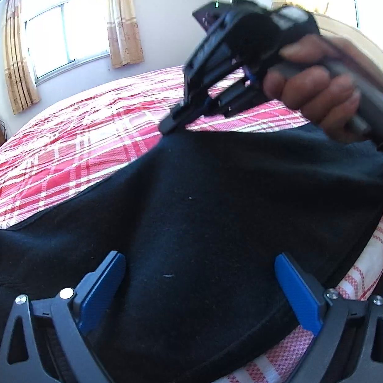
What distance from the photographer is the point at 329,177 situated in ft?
0.416

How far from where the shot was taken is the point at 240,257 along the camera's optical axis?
0.097 meters

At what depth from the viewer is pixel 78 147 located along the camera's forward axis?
23.5 cm

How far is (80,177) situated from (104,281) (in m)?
0.139

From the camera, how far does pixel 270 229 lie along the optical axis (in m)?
0.108

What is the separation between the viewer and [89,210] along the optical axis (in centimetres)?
11.8

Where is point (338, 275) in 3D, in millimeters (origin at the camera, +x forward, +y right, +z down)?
(84, 94, 53)

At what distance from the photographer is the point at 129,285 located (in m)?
0.093

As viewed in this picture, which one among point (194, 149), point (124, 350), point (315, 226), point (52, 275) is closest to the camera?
point (124, 350)

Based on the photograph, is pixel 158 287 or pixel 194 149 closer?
pixel 158 287

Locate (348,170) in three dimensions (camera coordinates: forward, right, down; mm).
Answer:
(139, 157, -24)

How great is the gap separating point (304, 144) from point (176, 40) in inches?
96.14

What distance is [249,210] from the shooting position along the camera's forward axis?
115 mm

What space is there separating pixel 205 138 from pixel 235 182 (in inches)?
2.19

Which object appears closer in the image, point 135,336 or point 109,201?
point 135,336

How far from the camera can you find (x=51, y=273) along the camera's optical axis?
0.089 metres

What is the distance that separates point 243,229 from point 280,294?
44mm
